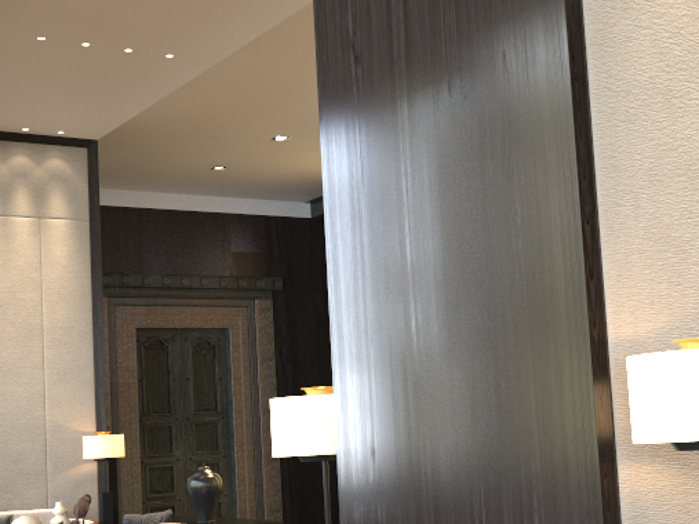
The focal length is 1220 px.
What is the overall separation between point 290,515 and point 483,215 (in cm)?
1298

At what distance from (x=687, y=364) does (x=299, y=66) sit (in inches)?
327

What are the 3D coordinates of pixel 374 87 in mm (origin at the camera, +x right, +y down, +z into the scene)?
(81, -560, 3950)

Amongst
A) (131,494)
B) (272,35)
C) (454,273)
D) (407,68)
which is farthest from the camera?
(131,494)

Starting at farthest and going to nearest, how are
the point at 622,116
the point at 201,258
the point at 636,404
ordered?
1. the point at 201,258
2. the point at 622,116
3. the point at 636,404

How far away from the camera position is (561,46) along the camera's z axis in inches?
126

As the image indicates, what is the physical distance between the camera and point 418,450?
3677mm

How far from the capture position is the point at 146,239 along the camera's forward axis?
15447mm

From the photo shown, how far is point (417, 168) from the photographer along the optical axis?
373 centimetres

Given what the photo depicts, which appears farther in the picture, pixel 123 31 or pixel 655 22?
pixel 123 31

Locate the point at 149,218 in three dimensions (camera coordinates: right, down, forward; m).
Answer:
(-2.51, -0.54, 15.51)

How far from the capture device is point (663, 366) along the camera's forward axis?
276 cm

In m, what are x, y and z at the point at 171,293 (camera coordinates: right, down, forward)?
(-2.24, 0.40, 15.48)

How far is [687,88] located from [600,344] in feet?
2.72

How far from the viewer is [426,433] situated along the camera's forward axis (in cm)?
364

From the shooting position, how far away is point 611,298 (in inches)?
124

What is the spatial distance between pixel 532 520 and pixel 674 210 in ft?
3.06

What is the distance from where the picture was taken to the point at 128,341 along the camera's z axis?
1511 centimetres

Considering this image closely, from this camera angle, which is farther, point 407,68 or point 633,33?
point 407,68

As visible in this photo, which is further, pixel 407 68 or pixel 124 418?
pixel 124 418

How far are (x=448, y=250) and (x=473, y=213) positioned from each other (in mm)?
155

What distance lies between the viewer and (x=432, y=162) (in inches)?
144

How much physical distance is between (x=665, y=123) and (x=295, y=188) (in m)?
12.5
